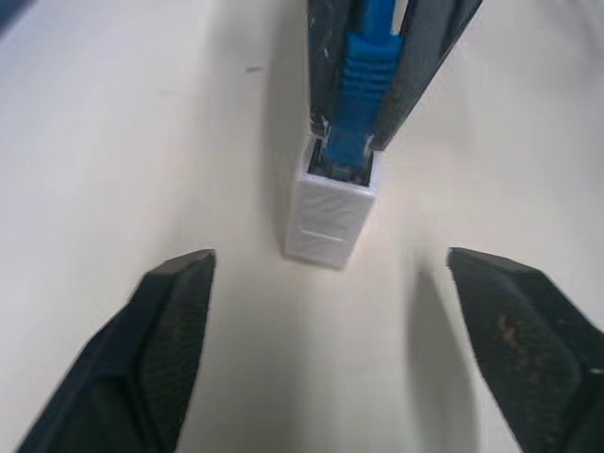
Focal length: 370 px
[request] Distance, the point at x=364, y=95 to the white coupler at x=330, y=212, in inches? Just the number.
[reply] 1.2
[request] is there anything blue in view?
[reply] Yes, there's a blue ribbed piece between two dark pieces near the top.
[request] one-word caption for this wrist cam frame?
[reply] Connector
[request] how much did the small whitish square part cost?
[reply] Can't tell from the photo.
